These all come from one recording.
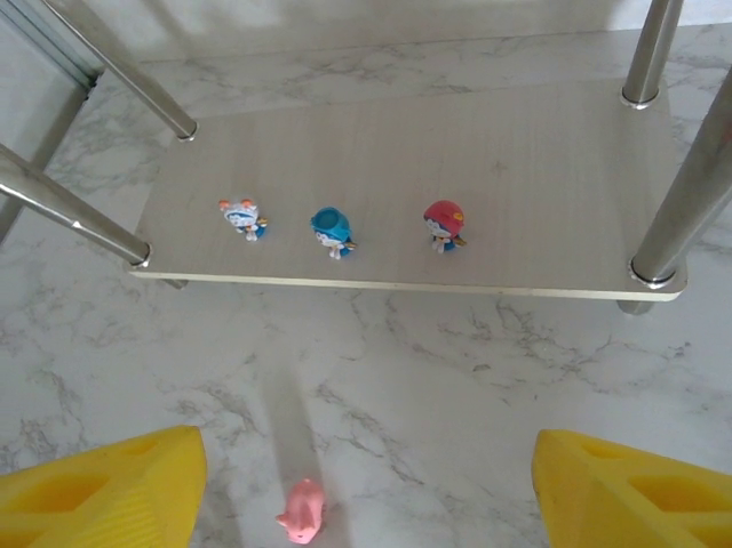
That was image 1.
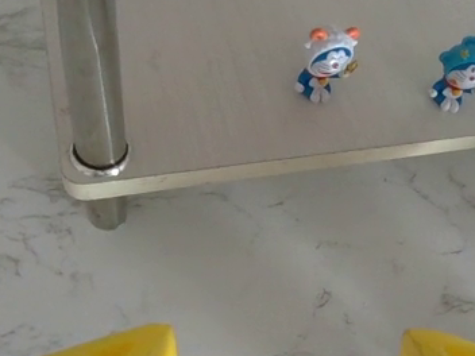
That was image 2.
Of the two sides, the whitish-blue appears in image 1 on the left.
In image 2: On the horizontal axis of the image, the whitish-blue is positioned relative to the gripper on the right.
